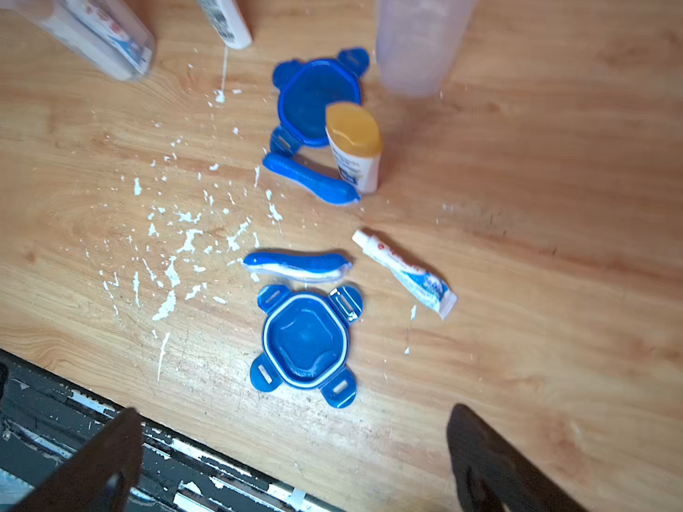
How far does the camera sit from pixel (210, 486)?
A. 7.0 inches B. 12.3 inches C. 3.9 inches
B

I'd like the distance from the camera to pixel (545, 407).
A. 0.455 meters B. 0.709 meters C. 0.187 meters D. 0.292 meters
D

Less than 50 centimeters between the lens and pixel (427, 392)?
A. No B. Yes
B

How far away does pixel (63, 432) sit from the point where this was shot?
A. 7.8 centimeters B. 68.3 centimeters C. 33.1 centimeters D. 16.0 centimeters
C

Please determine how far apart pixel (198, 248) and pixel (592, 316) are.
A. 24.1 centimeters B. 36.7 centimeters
B

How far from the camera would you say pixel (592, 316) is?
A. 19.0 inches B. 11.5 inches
B

